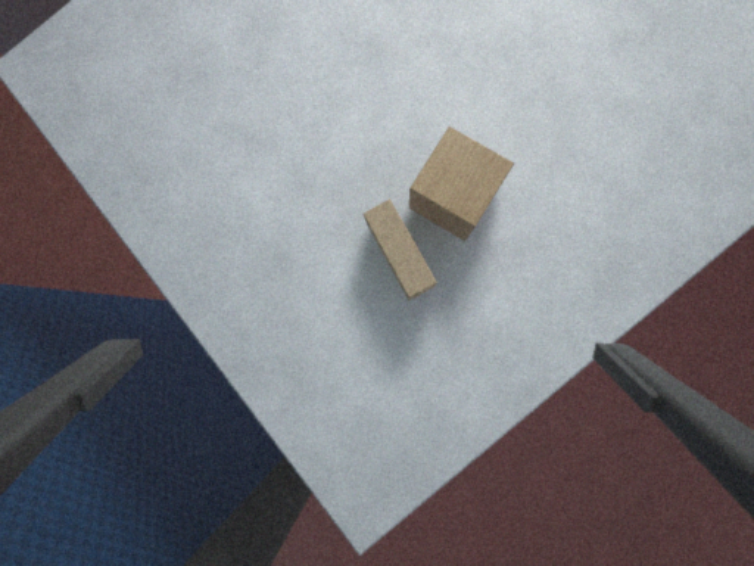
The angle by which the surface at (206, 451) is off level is 90°.
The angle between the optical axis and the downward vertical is 7°.
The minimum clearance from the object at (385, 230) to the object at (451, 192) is 1.6cm.
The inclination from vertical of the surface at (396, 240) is 90°.
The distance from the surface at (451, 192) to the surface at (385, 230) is 5.9cm.
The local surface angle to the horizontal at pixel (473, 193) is 0°.
